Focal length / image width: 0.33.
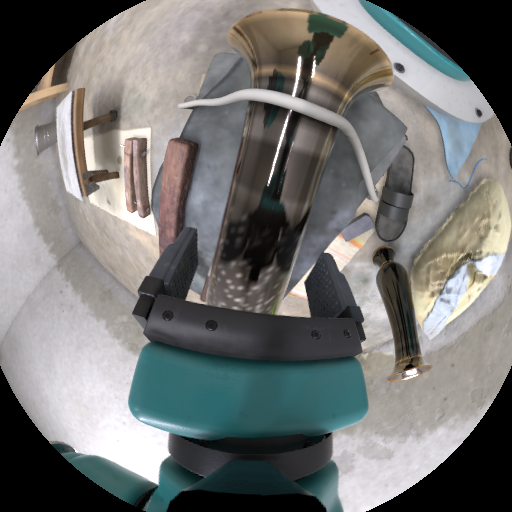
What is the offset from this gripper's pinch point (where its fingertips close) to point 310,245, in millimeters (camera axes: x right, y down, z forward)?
(57, -13, 41)

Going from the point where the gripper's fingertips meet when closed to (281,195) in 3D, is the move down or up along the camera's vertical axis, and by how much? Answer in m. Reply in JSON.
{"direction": "up", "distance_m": 0.032}

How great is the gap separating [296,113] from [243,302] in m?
0.130

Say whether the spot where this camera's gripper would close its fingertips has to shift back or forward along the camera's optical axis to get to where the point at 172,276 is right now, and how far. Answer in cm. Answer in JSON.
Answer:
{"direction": "back", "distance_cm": 5.2}

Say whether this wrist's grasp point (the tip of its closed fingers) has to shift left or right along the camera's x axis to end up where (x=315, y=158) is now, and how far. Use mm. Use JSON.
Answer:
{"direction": "right", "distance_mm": 28}

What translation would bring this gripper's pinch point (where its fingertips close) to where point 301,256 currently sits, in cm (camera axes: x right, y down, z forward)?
(5.0, -0.1, 5.4)

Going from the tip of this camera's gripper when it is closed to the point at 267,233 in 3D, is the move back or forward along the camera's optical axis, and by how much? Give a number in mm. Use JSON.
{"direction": "back", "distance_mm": 38}

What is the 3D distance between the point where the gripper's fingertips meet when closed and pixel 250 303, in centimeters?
3.7

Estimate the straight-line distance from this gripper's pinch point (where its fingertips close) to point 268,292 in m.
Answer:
0.028

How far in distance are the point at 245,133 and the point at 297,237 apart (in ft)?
0.224

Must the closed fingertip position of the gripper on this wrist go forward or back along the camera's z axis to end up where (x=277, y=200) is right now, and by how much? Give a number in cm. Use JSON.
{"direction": "back", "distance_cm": 5.0}

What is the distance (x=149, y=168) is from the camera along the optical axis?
45.4 centimetres

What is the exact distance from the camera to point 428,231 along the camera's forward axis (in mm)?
285

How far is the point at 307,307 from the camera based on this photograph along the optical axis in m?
0.636

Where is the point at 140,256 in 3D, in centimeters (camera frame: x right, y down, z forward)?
(-71.2, 0.3, 86.6)

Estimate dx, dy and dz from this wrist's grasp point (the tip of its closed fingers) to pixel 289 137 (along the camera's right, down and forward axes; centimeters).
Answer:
(1.4, -5.4, -7.1)

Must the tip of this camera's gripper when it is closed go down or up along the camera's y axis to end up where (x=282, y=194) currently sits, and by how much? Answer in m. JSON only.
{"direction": "up", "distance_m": 0.033}

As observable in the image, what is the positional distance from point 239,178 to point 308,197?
0.039 metres

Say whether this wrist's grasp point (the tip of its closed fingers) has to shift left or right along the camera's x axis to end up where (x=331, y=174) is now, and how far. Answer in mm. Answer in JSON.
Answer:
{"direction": "right", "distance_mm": 63}

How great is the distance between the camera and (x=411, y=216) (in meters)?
0.291
